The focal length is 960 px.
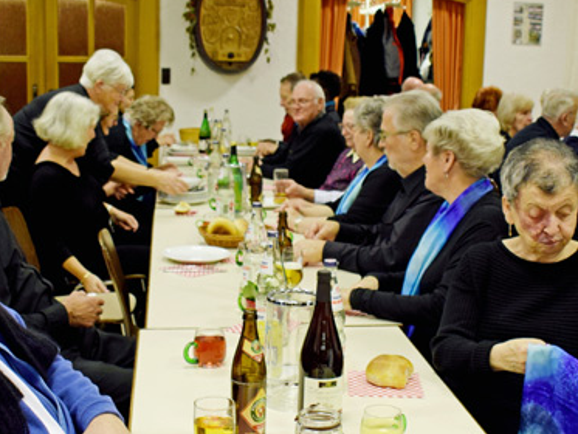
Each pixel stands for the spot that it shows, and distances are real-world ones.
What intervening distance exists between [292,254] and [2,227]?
105 centimetres

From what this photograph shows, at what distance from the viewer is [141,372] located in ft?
7.96

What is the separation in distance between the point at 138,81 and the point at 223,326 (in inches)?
282

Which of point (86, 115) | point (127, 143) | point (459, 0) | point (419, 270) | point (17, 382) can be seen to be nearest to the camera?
point (17, 382)

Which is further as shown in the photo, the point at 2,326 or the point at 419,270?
the point at 419,270

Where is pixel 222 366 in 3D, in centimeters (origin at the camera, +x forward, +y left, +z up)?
(247, 17, -39)

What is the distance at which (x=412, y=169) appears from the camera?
12.9 feet

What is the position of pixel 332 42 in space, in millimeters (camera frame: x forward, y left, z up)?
(10052, -453, 1816)

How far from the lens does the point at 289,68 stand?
9.92m

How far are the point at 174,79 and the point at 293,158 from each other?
11.2 ft

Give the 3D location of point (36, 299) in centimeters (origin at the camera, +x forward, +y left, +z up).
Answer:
(327, 86, -28)

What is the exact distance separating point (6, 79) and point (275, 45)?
2720 mm

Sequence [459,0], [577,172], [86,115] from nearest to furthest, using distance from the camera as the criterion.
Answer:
[577,172], [86,115], [459,0]

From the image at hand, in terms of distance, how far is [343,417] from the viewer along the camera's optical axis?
2156mm

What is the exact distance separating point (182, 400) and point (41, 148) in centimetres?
303

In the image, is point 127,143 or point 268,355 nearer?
point 268,355

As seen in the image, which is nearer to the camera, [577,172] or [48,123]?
[577,172]

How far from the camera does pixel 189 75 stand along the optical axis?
32.2 ft

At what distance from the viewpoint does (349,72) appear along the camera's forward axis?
34.1 ft

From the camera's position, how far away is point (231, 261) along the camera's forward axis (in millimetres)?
3858

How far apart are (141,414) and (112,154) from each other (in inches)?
155

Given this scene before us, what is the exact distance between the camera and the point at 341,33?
10.1 m

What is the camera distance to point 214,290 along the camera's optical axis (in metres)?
3.36
